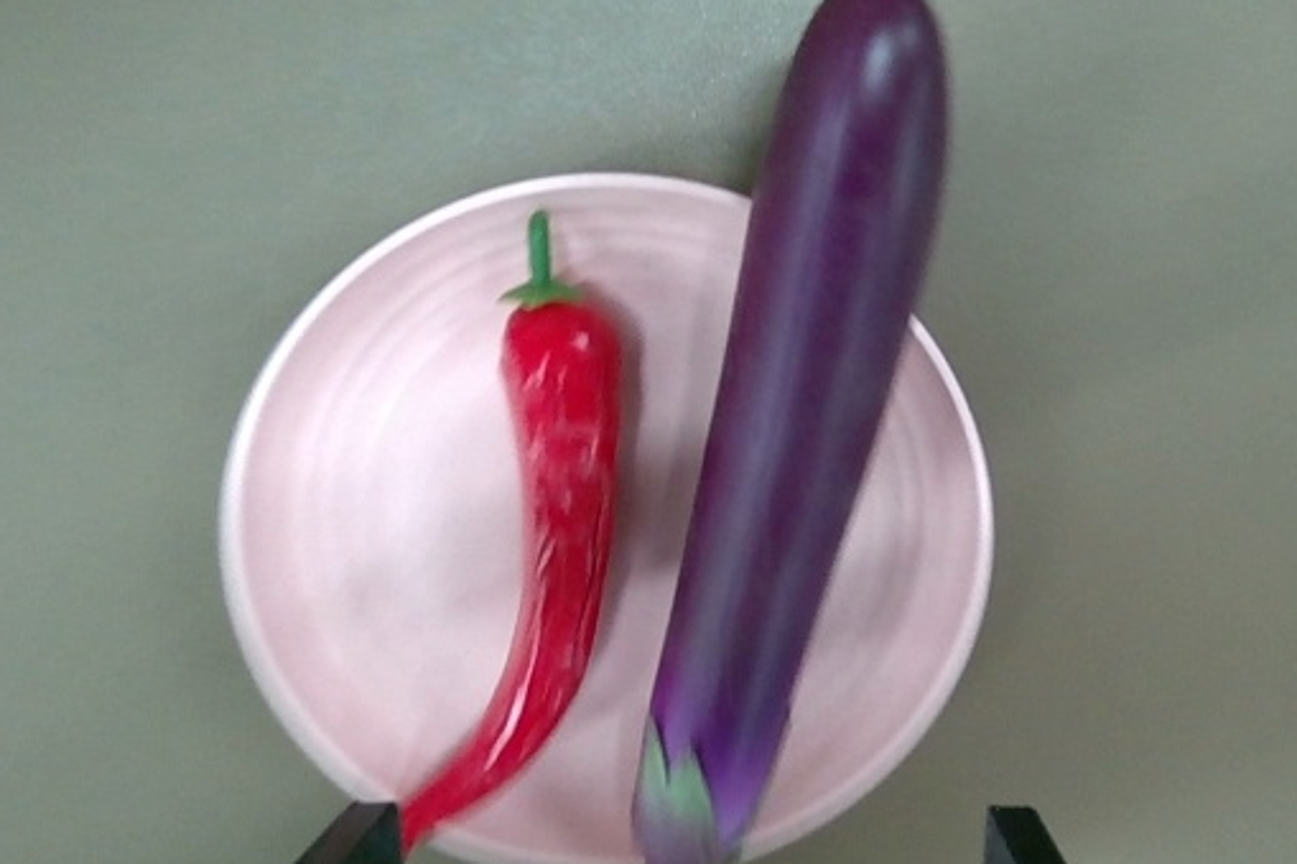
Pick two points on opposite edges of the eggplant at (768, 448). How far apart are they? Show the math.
Actual size ≈ 3.7 cm
Edges: (709, 435), (864, 469)
Size in the image = √((864 − 709)² + (469 − 435)²) = 159 px
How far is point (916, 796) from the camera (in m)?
0.317
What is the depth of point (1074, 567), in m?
0.301
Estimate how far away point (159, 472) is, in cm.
26.2
